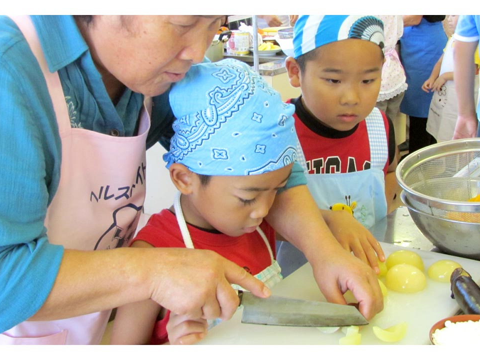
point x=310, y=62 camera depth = 59 in
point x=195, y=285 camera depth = 38 in
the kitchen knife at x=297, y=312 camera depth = 42 in
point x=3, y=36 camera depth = 35 in
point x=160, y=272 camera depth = 37 in
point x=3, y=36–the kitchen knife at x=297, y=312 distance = 20 in
